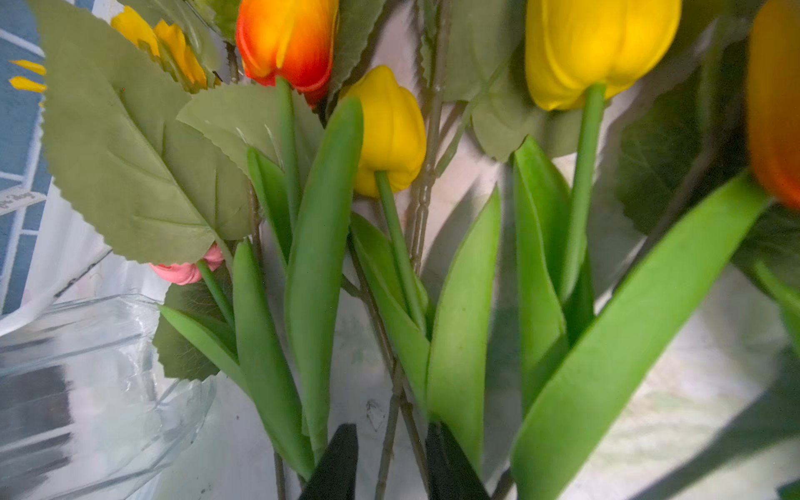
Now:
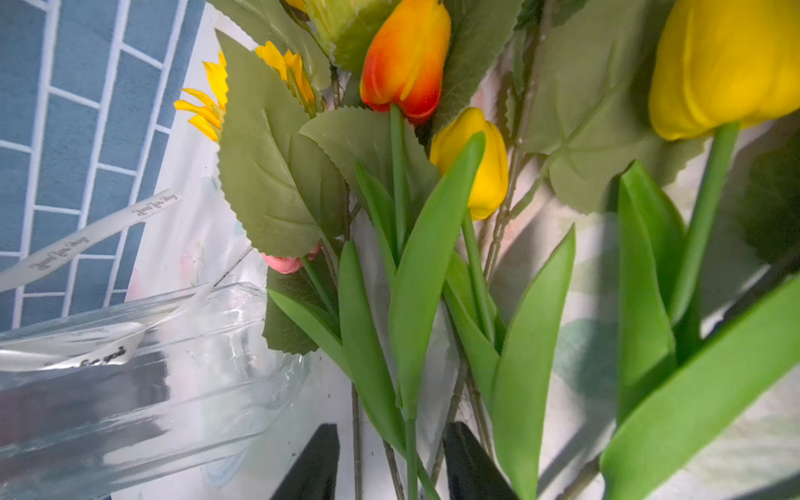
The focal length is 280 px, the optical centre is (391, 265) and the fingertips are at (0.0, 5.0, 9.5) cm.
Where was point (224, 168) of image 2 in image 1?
[56, 158]
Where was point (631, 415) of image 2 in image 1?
[531, 409]
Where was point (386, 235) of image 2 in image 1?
[277, 227]
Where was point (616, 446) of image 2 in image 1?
[520, 447]
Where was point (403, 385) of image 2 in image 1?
[308, 407]
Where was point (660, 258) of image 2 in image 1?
[549, 234]
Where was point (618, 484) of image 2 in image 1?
[526, 490]
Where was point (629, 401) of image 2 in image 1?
[527, 392]
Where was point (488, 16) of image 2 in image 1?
out of view
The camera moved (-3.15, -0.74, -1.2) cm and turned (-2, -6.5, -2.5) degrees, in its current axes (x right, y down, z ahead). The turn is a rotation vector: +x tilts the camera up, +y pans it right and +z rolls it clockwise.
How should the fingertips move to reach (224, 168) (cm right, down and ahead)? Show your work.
Match in image 1: (56, 158)
Lens distortion: small
Corrected for the turn = (56, 158) rotated by (2, 6.5, 2.5) degrees = (125, 147)
Shift in x = 125 - 224 = -99 px
Pixels from centre = 125 - 391 = -266 px
Depth = (focal length * move right - pixels from centre * move ahead) / shift = (280 * (-3.15) - (-266) * (-1.2)) / (-99) = (-882 - 319.2) / (-99) = -1201.2 / (-99) = 12.1 cm
Right of the camera: about -7.2 cm
Down from the camera: about -3.9 cm
From the fingertips = (right, down, depth) - fingertips = (-7.2, -3.9, 12.1) - (0.0, 5.0, 9.5) = (-7.2, -8.9, 2.6) cm
Between the fingers? no
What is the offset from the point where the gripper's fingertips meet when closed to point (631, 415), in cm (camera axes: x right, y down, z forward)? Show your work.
Match in image 1: (531, 409)
Lens distortion: small
Corrected for the turn = (531, 409) rotated by (2, 6.5, 2.5) degrees = (563, 413)
Shift in x = 563 - 631 = -68 px
Pixels from centre = 563 - 391 = 172 px
Depth = (focal length * move right - pixels from centre * move ahead) / shift = (280 * (-3.15) - 172 * (-1.2)) / (-68) = (-882 - (-206.4)) / (-68) = -675.6 / (-68) = 9.9 cm
Right of the camera: about 8.5 cm
Down from the camera: about 5.0 cm
From the fingertips = (right, down, depth) - fingertips = (8.5, 5.0, 9.9) - (0.0, 5.0, 9.5) = (8.5, 0.0, 0.4) cm
Between the fingers? no
